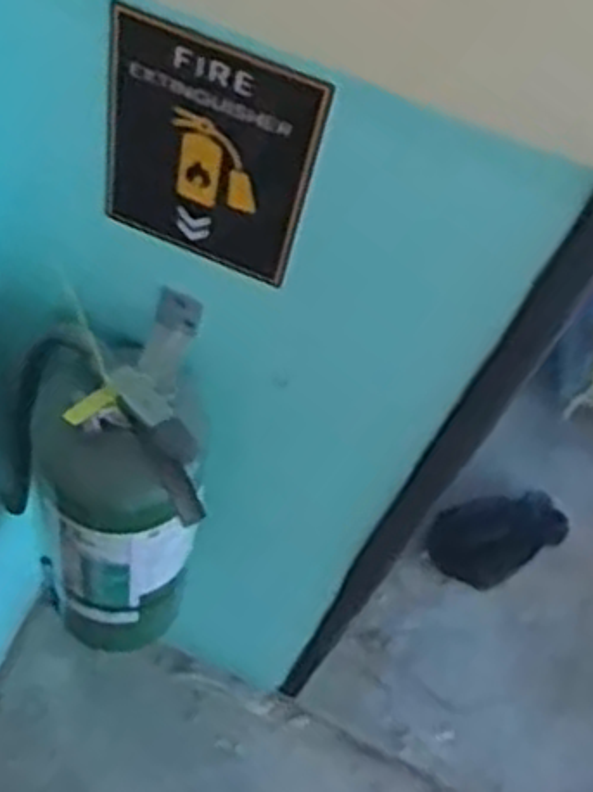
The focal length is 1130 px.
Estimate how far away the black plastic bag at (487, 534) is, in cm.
160.2
